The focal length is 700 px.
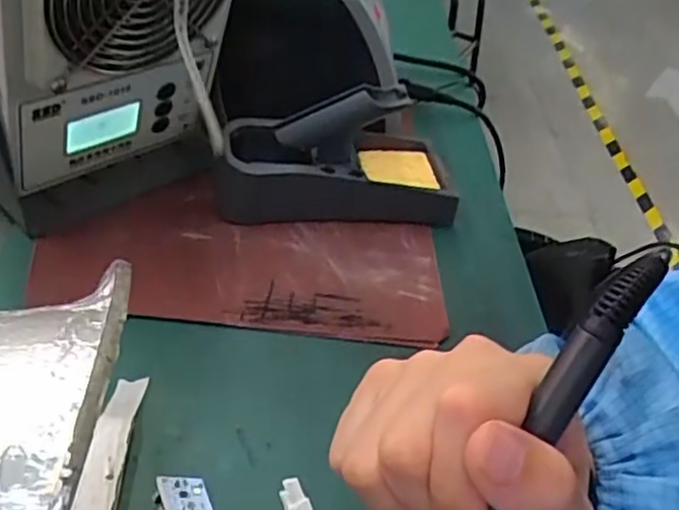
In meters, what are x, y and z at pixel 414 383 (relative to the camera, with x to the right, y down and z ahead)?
(0.025, 0.044, 0.237)

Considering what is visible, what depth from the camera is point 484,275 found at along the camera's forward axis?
47.1cm

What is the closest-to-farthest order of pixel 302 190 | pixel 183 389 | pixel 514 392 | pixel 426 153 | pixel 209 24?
pixel 514 392, pixel 183 389, pixel 209 24, pixel 302 190, pixel 426 153

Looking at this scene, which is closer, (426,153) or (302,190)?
(302,190)

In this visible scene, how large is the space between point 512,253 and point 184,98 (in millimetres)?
257

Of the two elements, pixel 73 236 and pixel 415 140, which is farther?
pixel 415 140

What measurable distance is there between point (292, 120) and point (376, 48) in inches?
5.16

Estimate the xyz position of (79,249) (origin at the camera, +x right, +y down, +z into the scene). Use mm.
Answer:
(-168, -4, 450)

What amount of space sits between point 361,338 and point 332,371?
3.5cm

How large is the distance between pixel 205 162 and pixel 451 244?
0.695 feet

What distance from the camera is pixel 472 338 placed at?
247 mm

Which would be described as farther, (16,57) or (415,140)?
(415,140)

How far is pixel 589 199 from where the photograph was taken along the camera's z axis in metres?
1.899

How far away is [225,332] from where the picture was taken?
41.1 cm

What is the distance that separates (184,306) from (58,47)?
16.0cm

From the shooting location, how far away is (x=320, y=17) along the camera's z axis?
0.559m

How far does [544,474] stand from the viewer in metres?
0.192

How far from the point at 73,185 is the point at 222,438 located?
0.227 meters

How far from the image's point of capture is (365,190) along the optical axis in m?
0.486

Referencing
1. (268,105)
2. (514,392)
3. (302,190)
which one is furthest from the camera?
(268,105)

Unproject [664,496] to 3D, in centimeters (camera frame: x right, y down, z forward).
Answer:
(13.0, 9.6, 28.1)

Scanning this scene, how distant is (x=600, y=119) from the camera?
2.208 meters

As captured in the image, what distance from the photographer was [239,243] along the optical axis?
472mm
